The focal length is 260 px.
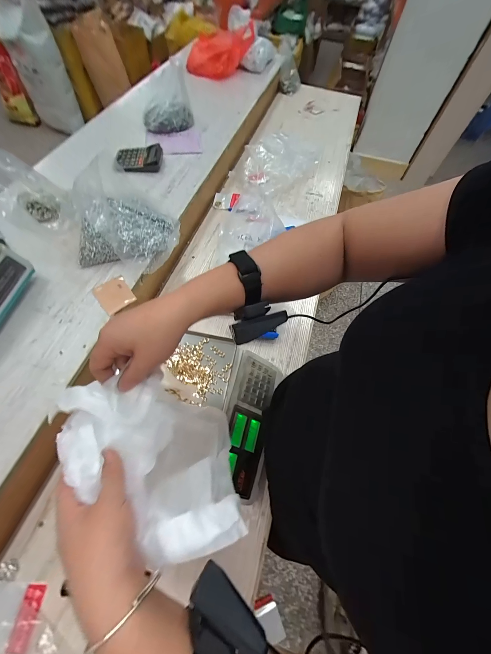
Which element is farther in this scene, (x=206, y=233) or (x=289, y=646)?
(x=289, y=646)

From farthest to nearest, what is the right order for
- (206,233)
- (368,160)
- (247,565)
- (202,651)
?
(368,160)
(206,233)
(247,565)
(202,651)

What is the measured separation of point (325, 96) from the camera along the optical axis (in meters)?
1.275

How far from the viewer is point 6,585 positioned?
1.365 feet

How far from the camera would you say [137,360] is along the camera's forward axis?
10.99 inches

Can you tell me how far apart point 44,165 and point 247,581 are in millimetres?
1542

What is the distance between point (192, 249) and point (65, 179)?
81.4 centimetres

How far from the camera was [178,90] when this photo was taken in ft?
2.998

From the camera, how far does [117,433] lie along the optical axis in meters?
0.311

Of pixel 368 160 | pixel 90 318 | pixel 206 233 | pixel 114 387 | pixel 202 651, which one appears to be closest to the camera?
pixel 202 651

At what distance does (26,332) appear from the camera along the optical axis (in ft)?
1.800

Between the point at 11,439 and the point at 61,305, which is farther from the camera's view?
the point at 61,305

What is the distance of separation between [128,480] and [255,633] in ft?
0.556

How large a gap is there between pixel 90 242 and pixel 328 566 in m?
0.717

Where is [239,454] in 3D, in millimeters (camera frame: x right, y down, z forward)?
(-12, 241, 487)

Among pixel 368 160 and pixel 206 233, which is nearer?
pixel 206 233

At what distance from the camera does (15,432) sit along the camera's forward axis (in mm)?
452

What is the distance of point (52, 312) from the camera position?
1.872 ft

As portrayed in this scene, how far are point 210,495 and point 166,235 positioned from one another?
58.6 cm

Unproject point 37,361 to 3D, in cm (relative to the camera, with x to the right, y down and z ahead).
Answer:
(-42.2, 7.0, 52.2)

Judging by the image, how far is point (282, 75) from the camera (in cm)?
134.9

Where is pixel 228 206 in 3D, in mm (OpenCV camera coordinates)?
(-59, -427, 910)

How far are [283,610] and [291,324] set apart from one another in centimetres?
115.2
